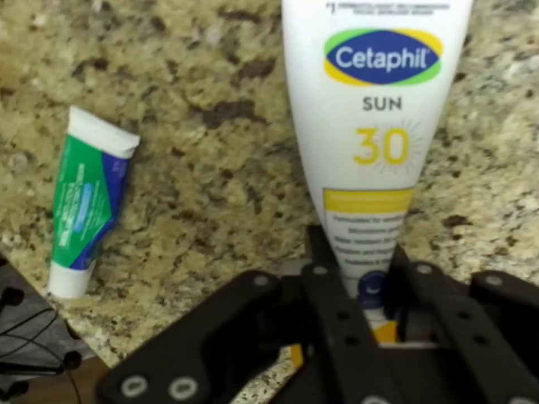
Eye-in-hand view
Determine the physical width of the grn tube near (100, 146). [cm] 3.4 cm
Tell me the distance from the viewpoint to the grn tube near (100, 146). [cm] 20.6 cm
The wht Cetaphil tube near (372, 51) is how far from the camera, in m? 0.124 m
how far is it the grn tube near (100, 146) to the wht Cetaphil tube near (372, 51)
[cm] 14.3 cm
